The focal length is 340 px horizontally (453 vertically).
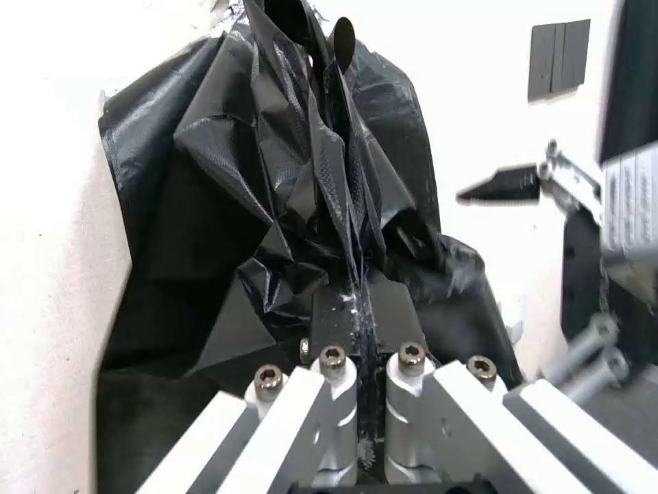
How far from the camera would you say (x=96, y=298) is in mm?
314

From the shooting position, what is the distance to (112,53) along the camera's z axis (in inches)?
11.44

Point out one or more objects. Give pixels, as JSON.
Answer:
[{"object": "trash bag", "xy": [275, 179]}]

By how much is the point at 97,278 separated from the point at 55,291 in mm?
33

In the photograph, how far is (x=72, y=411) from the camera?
1.036 ft

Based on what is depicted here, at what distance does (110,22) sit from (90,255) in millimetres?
156

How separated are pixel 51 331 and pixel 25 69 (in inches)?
6.59

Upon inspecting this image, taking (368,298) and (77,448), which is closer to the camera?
(368,298)

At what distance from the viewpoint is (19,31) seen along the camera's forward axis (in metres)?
0.260

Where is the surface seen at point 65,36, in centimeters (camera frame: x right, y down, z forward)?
(-21.7, -13.3, 27.4)

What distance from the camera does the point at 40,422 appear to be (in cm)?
30.5

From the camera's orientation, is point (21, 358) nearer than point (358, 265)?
No

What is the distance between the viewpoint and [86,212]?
30.1 centimetres

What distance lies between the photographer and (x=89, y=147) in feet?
0.964

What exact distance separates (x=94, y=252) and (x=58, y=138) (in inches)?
3.10

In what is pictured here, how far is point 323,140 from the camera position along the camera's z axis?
0.132 m

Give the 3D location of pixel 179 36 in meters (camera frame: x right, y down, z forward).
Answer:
(-0.138, -0.150, 0.310)
